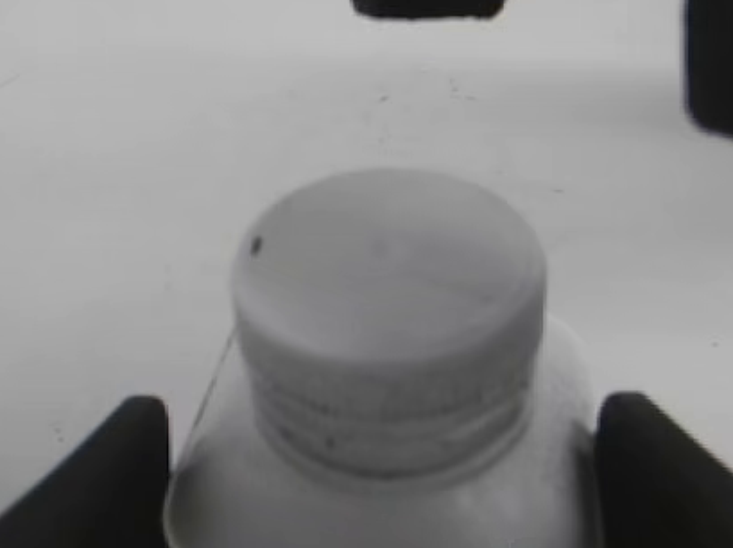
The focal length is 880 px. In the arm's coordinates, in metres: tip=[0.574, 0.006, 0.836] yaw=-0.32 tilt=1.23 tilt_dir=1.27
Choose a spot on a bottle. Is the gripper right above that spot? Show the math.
Bottle: pixel (382, 493)
Spot straight below the gripper: (383, 463)
Offset right in the image ≈ 0.001 m
Offset up in the image ≈ -0.015 m
Image right, in the arm's axes = (cos(yaw), sin(yaw)) = (cos(-0.32), sin(-0.32)) = (0.949, -0.315)
Image up, in the arm's axes = (-sin(yaw), cos(yaw)) = (0.315, 0.949)
Move = offset right × image right + offset up × image up = 0.001 × (0.949, -0.315) + (-0.015) × (0.315, 0.949) = (-0.004, -0.015) m
New position = tip + move = (0.574, 0.006) + (-0.004, -0.015) = (0.570, -0.009) m
Length of the move = √((-0.004)² + (-0.015)²) = 0.016 m
Lined up (within 0.02 m)? 0.016 < 0.02, so yes
